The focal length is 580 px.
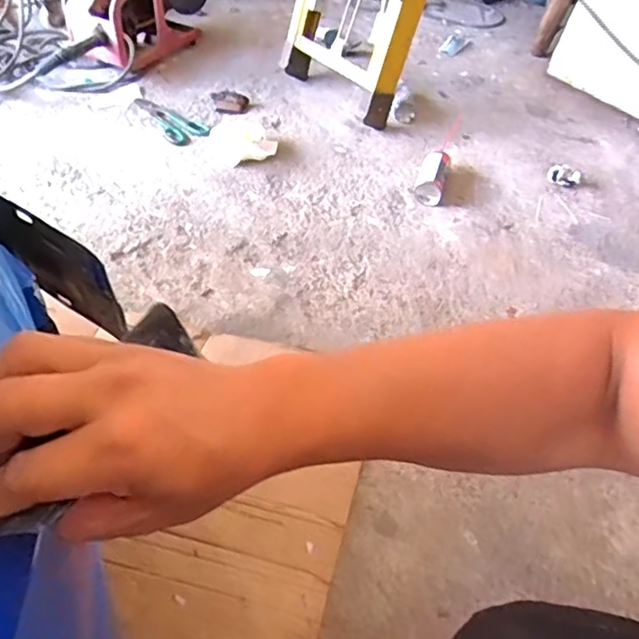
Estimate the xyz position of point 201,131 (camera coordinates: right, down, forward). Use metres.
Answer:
(-0.324, -0.518, 1.596)

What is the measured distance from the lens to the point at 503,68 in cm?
199.7

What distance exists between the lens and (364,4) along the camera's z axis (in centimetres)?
225.7

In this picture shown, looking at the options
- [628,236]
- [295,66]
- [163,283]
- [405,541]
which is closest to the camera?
[405,541]

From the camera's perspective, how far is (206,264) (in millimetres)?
1226

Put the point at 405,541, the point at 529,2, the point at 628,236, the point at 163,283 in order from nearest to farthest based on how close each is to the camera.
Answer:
the point at 405,541
the point at 163,283
the point at 628,236
the point at 529,2

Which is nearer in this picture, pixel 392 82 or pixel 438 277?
pixel 438 277

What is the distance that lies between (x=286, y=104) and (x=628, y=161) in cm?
100.1

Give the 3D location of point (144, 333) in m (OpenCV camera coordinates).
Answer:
(-0.090, 0.007, 0.306)

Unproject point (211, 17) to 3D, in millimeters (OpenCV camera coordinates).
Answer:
(-405, -1133, 2164)

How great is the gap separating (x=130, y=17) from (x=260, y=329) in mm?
1306

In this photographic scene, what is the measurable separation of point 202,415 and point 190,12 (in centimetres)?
204.5

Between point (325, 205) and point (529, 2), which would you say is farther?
point (529, 2)

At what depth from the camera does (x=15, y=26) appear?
2028 mm

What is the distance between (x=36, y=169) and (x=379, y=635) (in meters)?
1.304

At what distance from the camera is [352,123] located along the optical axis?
1.638 meters

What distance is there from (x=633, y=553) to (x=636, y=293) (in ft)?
1.817

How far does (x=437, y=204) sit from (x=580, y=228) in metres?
0.342

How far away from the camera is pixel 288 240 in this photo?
1286 millimetres

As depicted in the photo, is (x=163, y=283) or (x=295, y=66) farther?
(x=295, y=66)

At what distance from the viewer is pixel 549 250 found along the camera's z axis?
129.0 centimetres

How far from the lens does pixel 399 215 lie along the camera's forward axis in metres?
1.372

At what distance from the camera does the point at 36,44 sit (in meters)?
1.998
